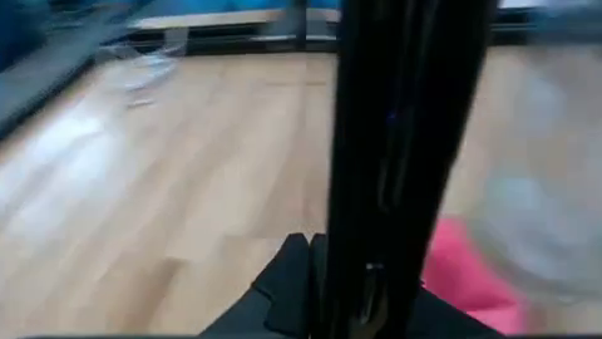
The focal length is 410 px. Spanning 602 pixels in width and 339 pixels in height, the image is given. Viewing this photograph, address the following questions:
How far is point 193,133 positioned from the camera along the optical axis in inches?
18.26

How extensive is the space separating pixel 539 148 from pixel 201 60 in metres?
0.466

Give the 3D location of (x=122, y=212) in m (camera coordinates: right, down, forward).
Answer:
(-0.169, 0.041, 0.375)

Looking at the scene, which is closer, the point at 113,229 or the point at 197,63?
the point at 113,229

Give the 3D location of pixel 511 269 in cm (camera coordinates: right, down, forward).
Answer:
(14.3, 6.8, 27.6)

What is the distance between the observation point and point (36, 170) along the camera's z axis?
0.452 metres

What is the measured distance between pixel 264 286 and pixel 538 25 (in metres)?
0.563

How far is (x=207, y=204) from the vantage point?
369mm

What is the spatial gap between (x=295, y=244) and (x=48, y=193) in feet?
1.358

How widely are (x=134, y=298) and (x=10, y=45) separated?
3.965m

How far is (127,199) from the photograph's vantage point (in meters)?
0.389

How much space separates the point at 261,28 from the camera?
63.6 centimetres

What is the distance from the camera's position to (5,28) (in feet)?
10.808

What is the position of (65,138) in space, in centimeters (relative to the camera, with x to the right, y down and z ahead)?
(-29.5, -3.9, 49.8)

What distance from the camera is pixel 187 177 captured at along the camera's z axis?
403 millimetres

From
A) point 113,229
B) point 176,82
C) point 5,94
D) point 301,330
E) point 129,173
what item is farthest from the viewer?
point 5,94

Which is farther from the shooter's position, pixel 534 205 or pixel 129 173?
pixel 129 173

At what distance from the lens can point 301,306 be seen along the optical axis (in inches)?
2.63

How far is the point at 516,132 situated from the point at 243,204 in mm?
263

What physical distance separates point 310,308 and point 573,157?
0.363 m

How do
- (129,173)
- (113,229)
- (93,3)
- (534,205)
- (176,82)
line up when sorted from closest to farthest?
1. (534,205)
2. (113,229)
3. (129,173)
4. (176,82)
5. (93,3)

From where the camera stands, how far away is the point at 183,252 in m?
0.326
